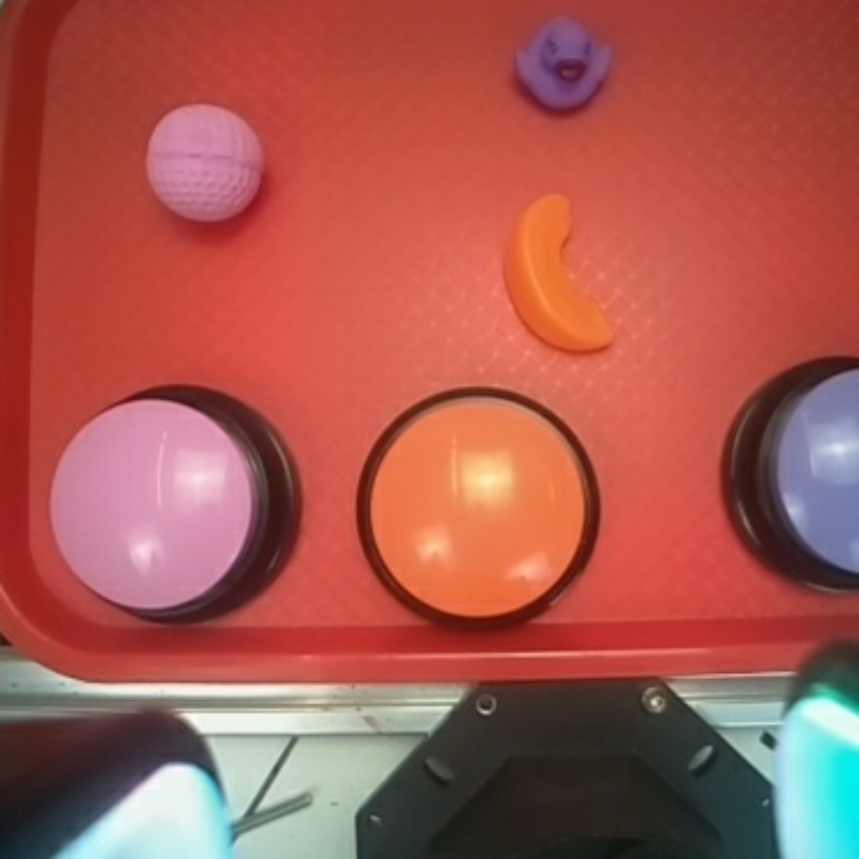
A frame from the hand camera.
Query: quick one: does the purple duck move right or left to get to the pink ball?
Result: left
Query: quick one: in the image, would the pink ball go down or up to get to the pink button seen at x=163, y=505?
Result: down
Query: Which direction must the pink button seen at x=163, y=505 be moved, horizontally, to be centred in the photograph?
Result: right
